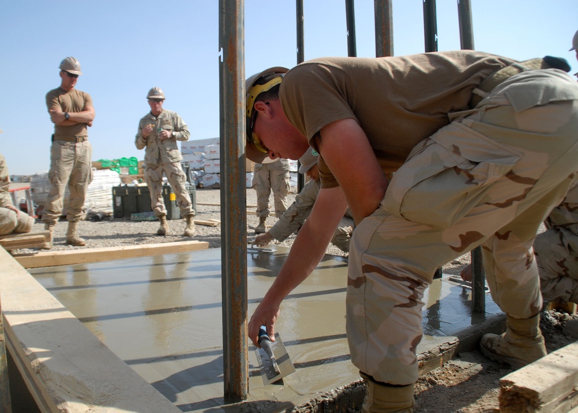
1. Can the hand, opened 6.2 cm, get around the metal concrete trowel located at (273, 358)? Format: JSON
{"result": false}
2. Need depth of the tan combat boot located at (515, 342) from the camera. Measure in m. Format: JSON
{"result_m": 2.705}
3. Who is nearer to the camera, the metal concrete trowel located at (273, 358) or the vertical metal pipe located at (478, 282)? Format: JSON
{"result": "metal concrete trowel"}
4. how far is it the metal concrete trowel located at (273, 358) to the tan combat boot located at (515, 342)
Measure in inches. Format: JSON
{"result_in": 41.2}
